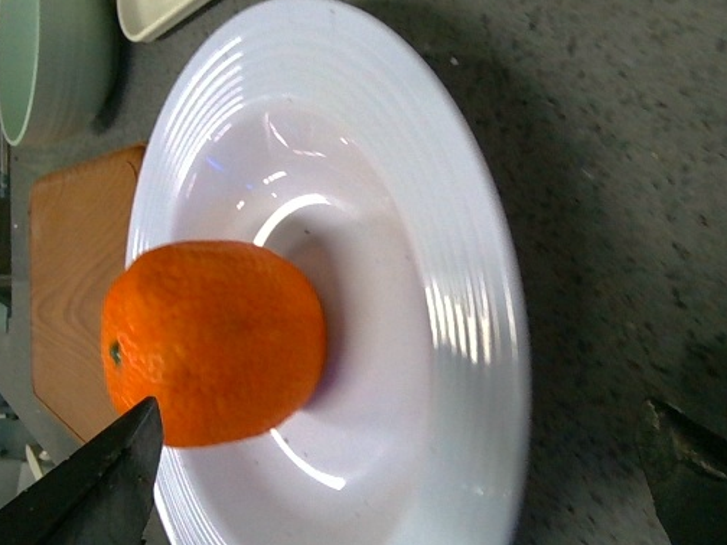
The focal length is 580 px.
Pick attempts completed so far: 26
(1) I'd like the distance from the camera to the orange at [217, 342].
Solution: 16.5 cm
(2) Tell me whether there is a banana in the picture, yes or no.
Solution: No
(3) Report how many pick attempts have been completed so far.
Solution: 26 pick attempts
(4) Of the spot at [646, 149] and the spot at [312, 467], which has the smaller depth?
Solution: The spot at [646, 149]
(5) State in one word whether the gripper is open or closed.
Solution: Open
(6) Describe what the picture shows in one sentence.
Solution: An orange citrus fruit sits in a shallow white dish on a speckled grey surface, with a wooden board and a pale green container nearby and dark gripper fingers at the lower edges.
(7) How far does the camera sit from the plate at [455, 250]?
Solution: 12.7 cm
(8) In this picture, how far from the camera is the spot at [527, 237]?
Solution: 15.0 cm
